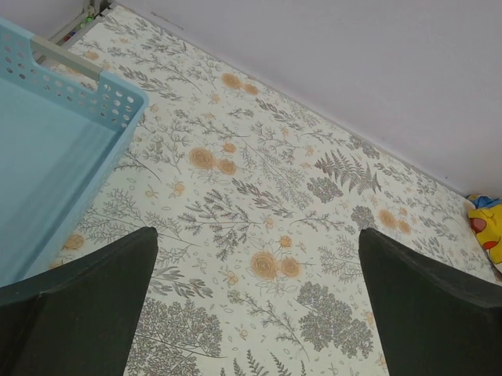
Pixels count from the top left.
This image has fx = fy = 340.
Question: Distance of the blue basket at pixel (32, 133) from the lens in mm?
Answer: 404 millimetres.

Question: To get my fingers lined up with the blue basket at pixel (32, 133), which way and how far do I move sideways in mm?
Answer: 278 millimetres left.

